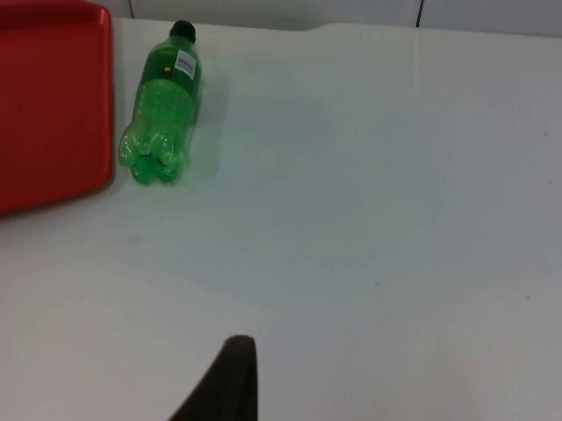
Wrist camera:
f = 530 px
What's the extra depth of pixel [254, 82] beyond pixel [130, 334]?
20.7 cm
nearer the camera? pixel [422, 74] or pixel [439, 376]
pixel [439, 376]
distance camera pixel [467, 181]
52.2 cm
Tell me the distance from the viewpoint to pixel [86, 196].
51.6 cm
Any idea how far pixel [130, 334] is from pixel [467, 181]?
34.1 cm
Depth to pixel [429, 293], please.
44.2 cm
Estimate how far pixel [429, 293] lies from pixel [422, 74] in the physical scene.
30.6 cm
